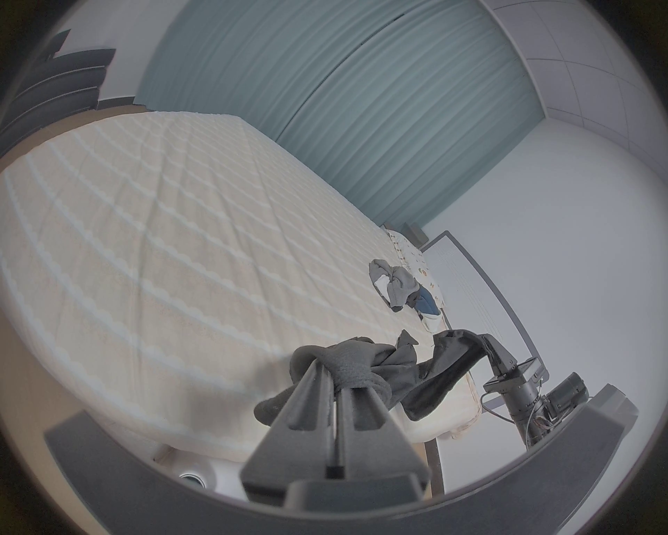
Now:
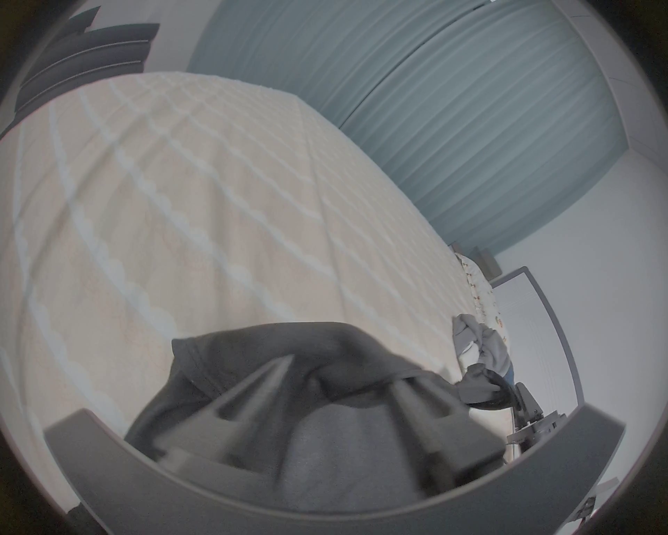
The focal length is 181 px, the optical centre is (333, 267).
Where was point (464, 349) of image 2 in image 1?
[377, 278]
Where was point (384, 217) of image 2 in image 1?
[311, 205]
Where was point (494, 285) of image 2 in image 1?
[422, 250]
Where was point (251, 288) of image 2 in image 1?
[245, 233]
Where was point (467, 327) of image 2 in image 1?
[379, 267]
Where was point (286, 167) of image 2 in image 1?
[247, 182]
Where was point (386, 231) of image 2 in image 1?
[312, 213]
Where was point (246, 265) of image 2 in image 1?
[242, 225]
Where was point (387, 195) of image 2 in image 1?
[315, 190]
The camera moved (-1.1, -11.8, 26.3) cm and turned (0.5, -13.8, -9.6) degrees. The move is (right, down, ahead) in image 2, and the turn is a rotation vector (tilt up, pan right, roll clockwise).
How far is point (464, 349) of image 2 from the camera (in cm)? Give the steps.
In image 1: (377, 278)
Lens distortion: too large to triangulate
Depth by eye ≈ 37.8 cm
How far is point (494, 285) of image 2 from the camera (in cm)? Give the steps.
In image 1: (422, 250)
Lens distortion: too large to triangulate
Depth by eye ≈ 116.8 cm
